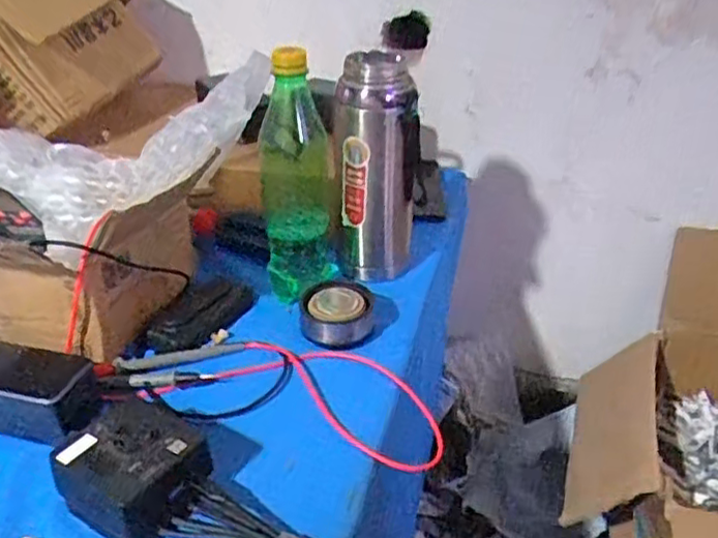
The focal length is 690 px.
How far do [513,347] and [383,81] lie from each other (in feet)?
1.867

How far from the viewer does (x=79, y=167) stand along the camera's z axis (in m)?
0.669

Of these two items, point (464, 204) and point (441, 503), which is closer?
point (464, 204)

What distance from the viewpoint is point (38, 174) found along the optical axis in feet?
2.225

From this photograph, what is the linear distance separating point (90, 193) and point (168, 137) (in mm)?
93

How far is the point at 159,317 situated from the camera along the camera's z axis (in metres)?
0.607

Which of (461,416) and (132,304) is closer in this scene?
(132,304)

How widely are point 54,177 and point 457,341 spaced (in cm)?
61.7

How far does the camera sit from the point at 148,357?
585mm

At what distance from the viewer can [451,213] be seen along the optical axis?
0.886 metres

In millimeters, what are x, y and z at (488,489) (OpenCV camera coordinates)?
(195, 332, 1033)

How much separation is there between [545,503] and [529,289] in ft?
1.092

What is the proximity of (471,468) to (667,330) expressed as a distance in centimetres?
34.3

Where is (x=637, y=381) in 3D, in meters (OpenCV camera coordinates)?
(0.397, 0.160, 0.979)

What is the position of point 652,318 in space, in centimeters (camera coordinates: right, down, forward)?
(47.7, 8.0, 111.7)

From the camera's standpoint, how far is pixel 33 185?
2.203 ft

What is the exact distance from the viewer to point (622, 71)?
799mm

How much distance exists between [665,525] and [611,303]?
416mm

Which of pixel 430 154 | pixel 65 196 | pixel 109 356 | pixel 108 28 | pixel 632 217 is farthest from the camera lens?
pixel 632 217

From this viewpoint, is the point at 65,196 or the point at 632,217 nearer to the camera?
the point at 65,196

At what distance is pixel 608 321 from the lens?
109.1 cm

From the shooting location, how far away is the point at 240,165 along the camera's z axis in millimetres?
759

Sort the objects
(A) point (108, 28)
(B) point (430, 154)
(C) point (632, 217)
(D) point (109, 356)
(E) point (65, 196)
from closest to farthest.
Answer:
(D) point (109, 356) < (E) point (65, 196) < (A) point (108, 28) < (B) point (430, 154) < (C) point (632, 217)
